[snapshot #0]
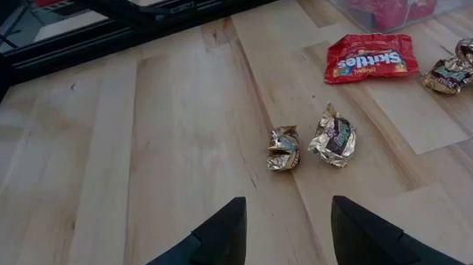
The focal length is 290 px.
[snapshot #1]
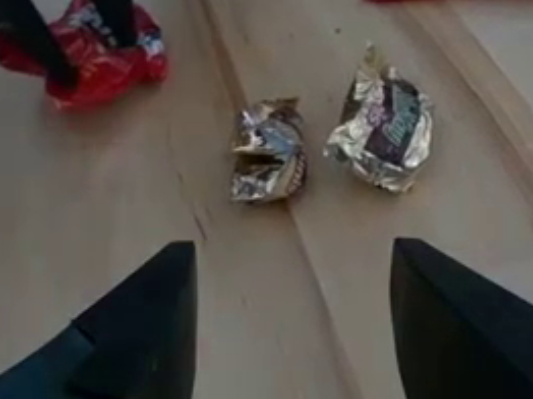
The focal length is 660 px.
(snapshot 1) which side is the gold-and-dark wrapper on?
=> Right
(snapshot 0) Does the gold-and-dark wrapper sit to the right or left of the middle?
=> Right
